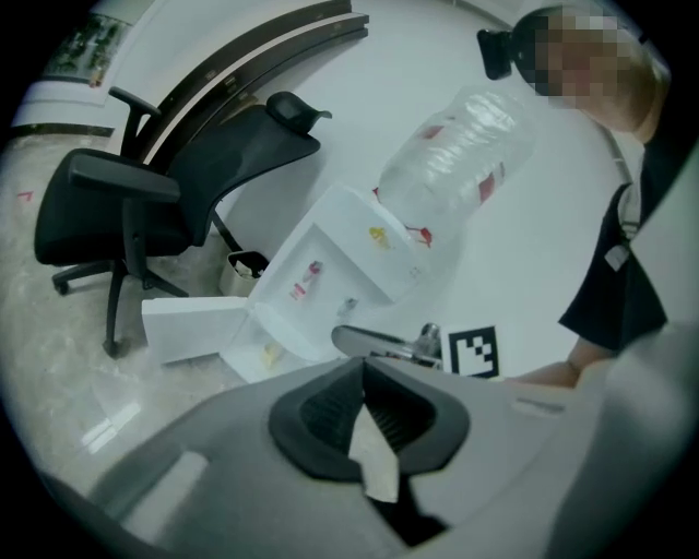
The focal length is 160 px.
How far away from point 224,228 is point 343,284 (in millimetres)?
1106

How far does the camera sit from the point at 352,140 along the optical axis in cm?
65.1

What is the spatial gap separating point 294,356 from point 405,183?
50.5cm

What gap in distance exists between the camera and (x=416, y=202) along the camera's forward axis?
0.335m

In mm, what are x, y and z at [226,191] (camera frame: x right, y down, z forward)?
(-392, -265, 394)

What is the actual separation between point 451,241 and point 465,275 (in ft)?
0.575

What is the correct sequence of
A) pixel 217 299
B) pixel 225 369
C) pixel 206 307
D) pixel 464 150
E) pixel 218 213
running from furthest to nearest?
pixel 218 213 → pixel 225 369 → pixel 217 299 → pixel 206 307 → pixel 464 150

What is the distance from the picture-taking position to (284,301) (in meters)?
0.415

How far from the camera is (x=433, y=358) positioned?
15.6 cm

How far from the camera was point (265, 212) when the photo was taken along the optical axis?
2.746 feet

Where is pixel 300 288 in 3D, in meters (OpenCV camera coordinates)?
(-0.133, 0.027, 0.396)

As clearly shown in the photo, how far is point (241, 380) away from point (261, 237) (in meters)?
0.757

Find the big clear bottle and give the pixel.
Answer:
(459, 153)

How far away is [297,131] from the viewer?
496 mm

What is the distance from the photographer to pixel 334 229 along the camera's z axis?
312 millimetres

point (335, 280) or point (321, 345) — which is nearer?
point (335, 280)

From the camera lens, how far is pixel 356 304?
35.5 cm

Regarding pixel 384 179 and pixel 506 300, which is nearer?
pixel 384 179
